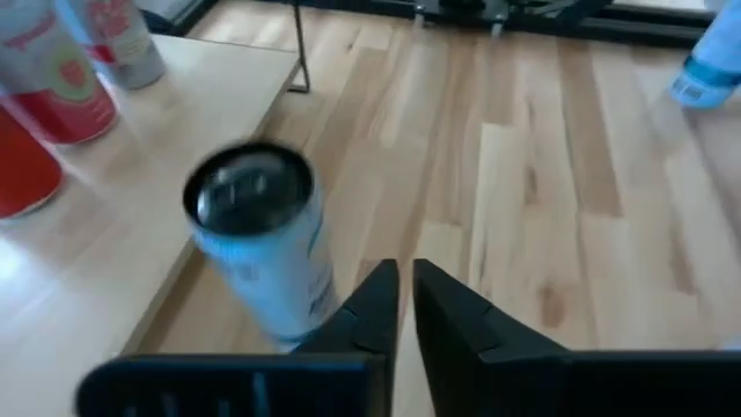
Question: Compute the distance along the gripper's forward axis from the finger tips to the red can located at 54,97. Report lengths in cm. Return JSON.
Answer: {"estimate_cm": 19.8}

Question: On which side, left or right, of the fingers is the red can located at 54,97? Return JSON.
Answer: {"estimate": "left"}

